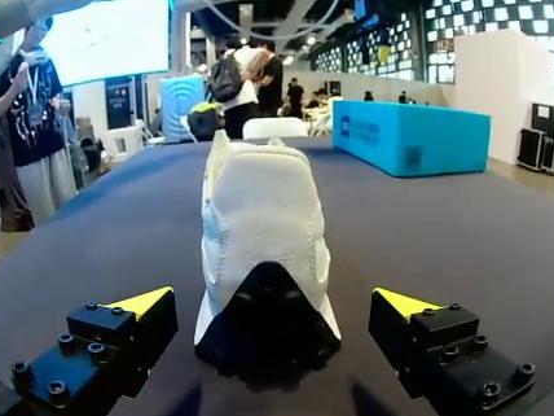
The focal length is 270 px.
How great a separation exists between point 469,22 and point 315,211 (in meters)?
6.518

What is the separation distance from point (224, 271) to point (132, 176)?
0.536 meters

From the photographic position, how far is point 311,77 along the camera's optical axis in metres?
6.400

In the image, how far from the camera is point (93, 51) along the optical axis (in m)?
1.332

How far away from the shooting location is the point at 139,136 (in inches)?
152.83

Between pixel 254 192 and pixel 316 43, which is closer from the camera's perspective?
pixel 254 192

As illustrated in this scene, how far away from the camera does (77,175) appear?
60.56 inches

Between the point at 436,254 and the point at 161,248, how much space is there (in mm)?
291

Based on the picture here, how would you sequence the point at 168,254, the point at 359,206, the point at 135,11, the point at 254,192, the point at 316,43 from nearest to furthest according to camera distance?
the point at 254,192
the point at 168,254
the point at 359,206
the point at 135,11
the point at 316,43

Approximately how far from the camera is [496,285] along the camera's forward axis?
0.601ft

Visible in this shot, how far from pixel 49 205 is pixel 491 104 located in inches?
251.43

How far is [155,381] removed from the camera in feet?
0.417

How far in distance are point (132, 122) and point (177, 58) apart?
1.689 meters

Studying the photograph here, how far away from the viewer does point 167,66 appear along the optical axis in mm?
1632

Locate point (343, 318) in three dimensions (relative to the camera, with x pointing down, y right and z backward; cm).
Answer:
(8.0, 4.8, -18.2)

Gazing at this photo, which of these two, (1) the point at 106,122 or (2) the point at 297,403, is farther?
(1) the point at 106,122

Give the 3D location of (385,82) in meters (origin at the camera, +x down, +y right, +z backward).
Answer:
(-3.213, 2.813, -6.110)

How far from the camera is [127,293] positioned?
0.661 feet

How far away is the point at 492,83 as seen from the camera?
359.0 cm

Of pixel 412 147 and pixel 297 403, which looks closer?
pixel 297 403

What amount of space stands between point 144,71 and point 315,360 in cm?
199.0

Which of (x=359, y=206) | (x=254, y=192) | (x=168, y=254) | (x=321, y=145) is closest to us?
(x=254, y=192)

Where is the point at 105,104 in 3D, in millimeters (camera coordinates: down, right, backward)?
(-1742, -2949, -3754)
